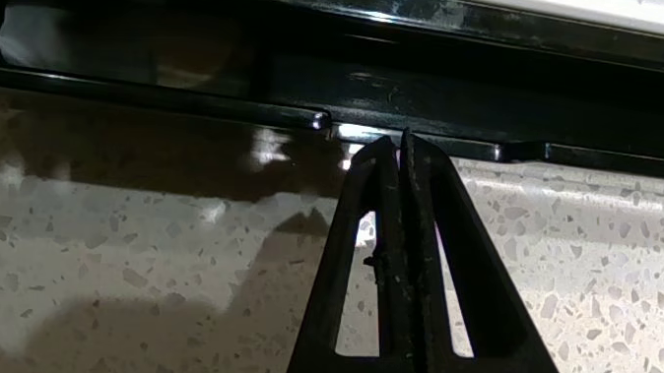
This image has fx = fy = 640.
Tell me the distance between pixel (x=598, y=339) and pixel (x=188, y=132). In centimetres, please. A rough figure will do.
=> Approximately 13 cm
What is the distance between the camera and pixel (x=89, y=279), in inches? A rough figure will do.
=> Approximately 7 in
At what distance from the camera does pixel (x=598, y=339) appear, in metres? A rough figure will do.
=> Approximately 0.19 m
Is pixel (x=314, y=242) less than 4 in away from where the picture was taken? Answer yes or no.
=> No
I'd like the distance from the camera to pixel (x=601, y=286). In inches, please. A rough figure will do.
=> Approximately 7 in
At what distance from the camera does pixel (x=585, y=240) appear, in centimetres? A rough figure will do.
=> Approximately 19 cm
